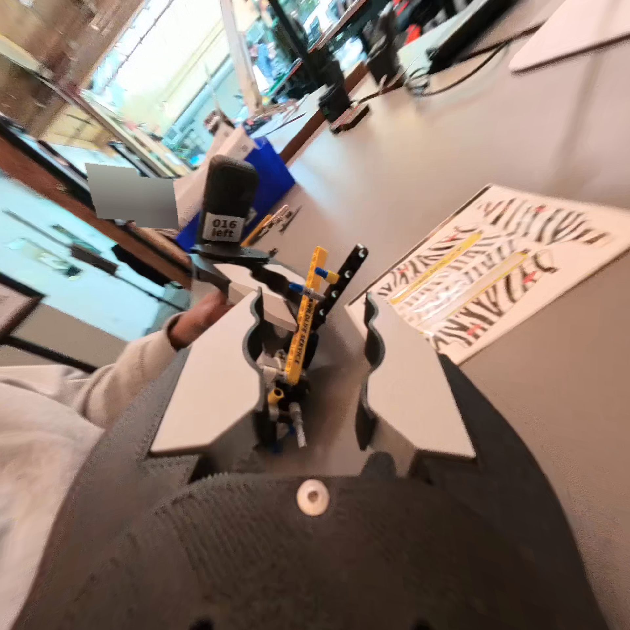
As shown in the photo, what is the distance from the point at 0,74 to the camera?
12.523 ft

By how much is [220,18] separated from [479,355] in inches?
276.84

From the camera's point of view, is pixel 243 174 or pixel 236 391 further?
pixel 243 174

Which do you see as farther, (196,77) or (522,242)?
(196,77)

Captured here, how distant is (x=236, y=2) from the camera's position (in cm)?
439.0

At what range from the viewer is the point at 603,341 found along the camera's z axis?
4.37 inches

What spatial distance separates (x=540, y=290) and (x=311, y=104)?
105.2 centimetres

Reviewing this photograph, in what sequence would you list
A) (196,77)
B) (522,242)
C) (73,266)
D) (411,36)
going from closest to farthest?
(522,242) < (411,36) < (73,266) < (196,77)

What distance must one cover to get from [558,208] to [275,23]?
614.6 centimetres

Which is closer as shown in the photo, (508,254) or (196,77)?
(508,254)

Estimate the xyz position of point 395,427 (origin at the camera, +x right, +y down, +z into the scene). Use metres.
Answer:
(0.020, 0.028, 0.066)

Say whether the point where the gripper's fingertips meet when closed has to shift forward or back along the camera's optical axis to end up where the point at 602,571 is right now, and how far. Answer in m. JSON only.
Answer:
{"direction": "back", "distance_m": 0.071}

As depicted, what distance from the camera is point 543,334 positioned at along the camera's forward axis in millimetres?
126

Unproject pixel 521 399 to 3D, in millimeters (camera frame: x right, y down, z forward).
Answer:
(92, 38, 118)

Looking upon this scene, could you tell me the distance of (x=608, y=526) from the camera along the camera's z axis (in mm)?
85

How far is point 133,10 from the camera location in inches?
167.89

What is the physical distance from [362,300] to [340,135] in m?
0.491

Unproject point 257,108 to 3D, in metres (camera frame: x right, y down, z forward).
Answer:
(-0.234, -0.839, 1.074)

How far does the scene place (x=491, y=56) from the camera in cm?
29.6

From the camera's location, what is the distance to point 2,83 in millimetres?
3924

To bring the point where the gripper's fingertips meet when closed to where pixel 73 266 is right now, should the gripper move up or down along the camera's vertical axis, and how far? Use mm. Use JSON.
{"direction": "up", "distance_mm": 734}

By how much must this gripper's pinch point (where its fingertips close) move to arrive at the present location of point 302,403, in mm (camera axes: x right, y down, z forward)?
(-10, 83, 52)

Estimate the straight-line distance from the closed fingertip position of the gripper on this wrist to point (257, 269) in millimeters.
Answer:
128

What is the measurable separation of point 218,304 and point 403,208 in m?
0.207

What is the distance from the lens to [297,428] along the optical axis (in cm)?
17.4

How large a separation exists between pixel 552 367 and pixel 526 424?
1.11 inches

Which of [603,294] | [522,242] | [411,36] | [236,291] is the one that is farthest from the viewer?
[411,36]
